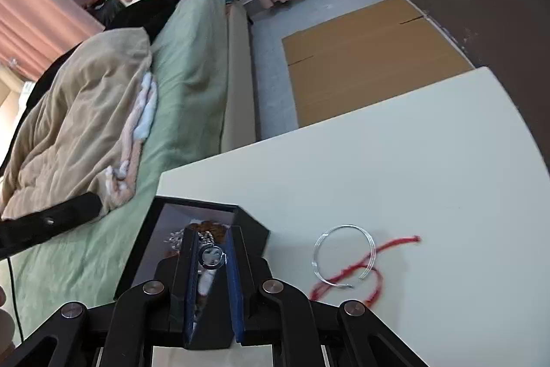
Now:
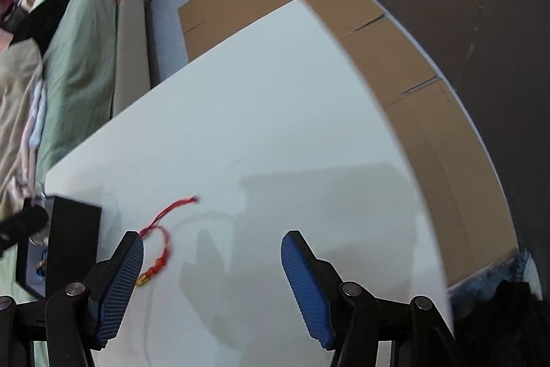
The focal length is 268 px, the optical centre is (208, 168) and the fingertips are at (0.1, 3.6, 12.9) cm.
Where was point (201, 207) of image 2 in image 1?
[421, 249]
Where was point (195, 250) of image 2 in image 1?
[418, 296]
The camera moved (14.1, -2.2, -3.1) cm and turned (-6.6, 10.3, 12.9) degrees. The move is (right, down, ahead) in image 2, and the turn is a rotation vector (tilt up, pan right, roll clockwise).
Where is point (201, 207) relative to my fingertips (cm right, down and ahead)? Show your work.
In image 1: (421, 249)
Lens distortion: too large to triangulate
Depth by eye ≈ 20.2 cm
Right of the camera = (x − centre x) × depth ÷ focal length = (201 − 208) × 20.2 ÷ 268 = -0.5 cm
Down from the camera = (y − centre y) × depth ÷ focal length = (207 − 168) × 20.2 ÷ 268 = 2.9 cm
From the fingertips = (right, down, depth) − fingertips = (-0.5, 2.9, 20.2) − (0.1, 3.6, 12.9) = (-0.6, -0.7, 7.3) cm
If I closed now, would that point be between the fingertips? no
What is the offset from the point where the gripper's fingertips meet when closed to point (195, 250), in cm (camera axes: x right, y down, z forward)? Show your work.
In image 1: (418, 296)
Lens distortion: too large to triangulate
Depth by eye ≈ 19.4 cm
Right of the camera ≈ -1.0 cm
Down from the camera ≈ 6.1 cm
From the fingertips = (right, down, depth) − fingertips = (-1.0, 6.1, 19.4) − (0.1, 3.6, 12.9) = (-1.1, 2.5, 6.5) cm
If I closed now, would that point be between the fingertips? no
